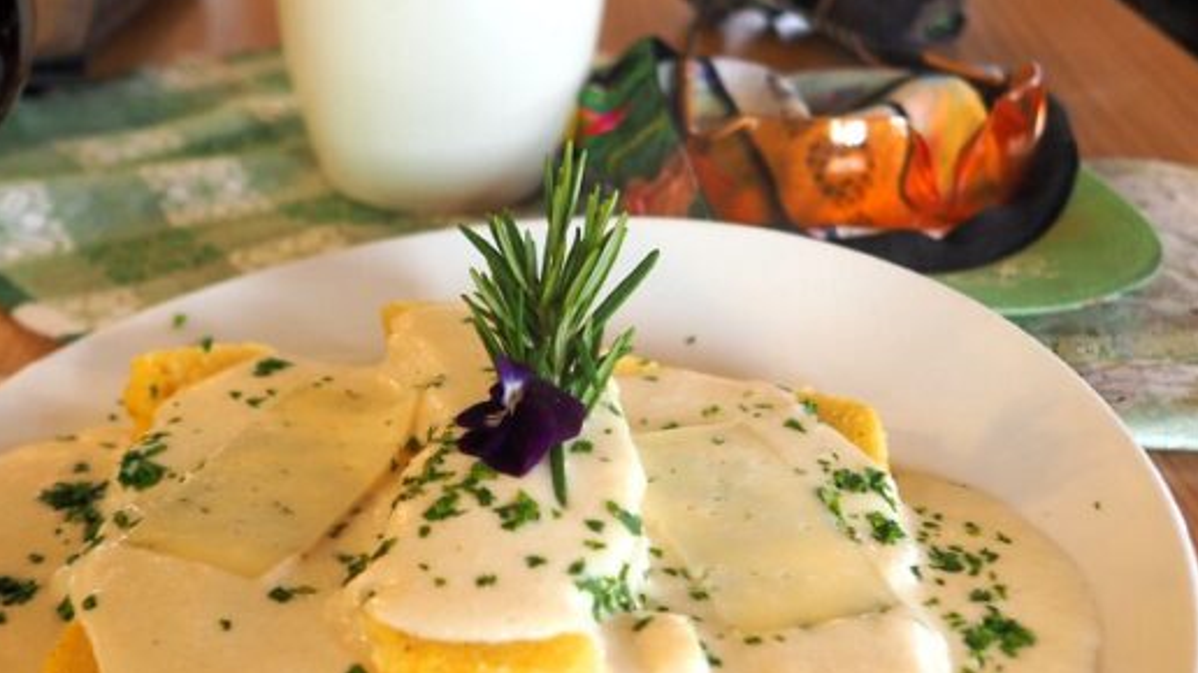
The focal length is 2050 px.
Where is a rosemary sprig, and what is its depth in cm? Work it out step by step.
Position in the image: (551, 305)
Endpoints: (556, 500), (574, 147)
Size in pixels = √((574 - 556)² + (500 - 147)²) = 353 px
Real size ≈ 7.6 cm
Distance from the camera = focal length × real size / size in pixels = 2050 × 7.6 / 353 = 44.1 cm
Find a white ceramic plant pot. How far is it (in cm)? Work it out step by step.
Position in the image: (439, 61)
Endpoints: (293, 82), (595, 40)
Size in pixels = √((595 - 293)² + (82 - 40)²) = 305 px
Real size ≈ 9.5 cm
Distance from the camera = focal length × real size / size in pixels = 2050 × 9.5 / 305 = 63.9 cm
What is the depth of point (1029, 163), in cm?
62.1
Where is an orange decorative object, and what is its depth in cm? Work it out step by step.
Position in the image: (869, 152)
Endpoints: (695, 165), (1041, 138)
Size in pixels = √((1041 - 695)² + (165 - 138)²) = 347 px
Real size ≈ 10.5 cm
Distance from the camera = focal length × real size / size in pixels = 2050 × 10.5 / 347 = 62.0 cm
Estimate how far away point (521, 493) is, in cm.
41.3
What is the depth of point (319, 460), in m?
0.452
